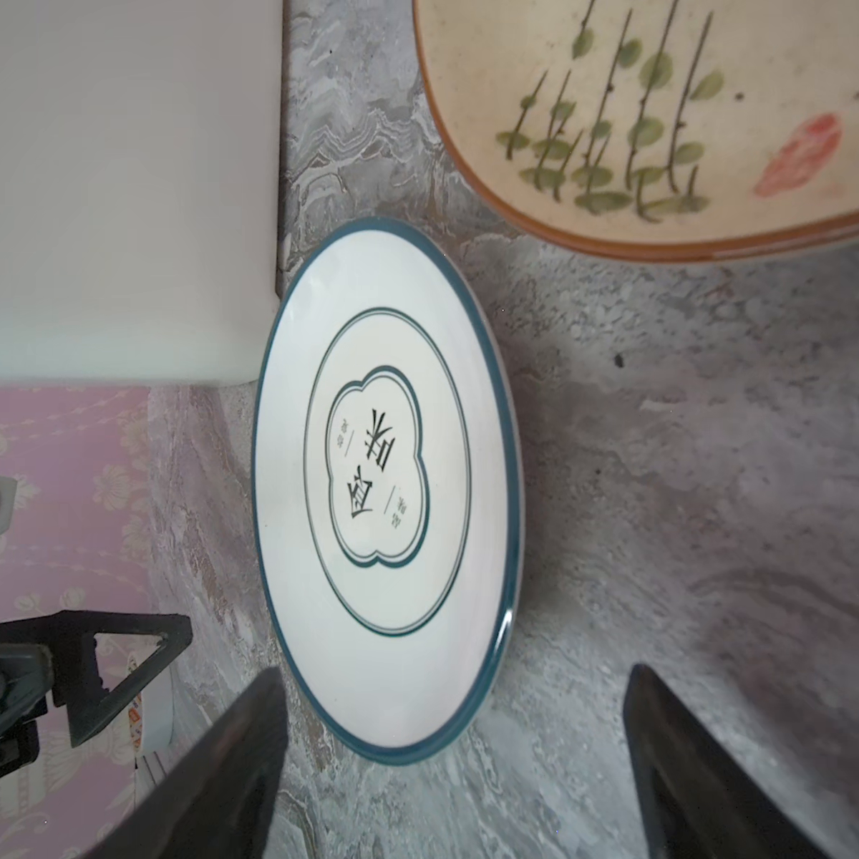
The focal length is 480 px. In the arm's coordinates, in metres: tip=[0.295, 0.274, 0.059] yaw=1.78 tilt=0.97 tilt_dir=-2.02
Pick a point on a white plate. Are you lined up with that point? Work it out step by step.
White plate: at (388, 499)
Going straight down, the gripper lands at: (585, 638)
Gap right in the image ≈ -0.082 m
Gap up in the image ≈ 0.029 m
Image right, in the arm's axes = (cos(yaw), sin(yaw)) = (cos(1.78), sin(1.78)) = (-0.208, 0.978)
Image up, in the arm's axes = (-sin(yaw), cos(yaw)) = (-0.978, -0.208)
Move = gap right × image right + gap up × image up = -0.082 × (-0.208, 0.978) + 0.029 × (-0.978, -0.208) = (-0.011, -0.086) m
Goal = tip + move = (0.295, 0.274) + (-0.011, -0.086) = (0.284, 0.188) m
Distance to move = √((-0.011)² + (-0.086)²) = 0.087 m
Lined up (within 0.02 m)? 0.087 ≥ 0.02, so no
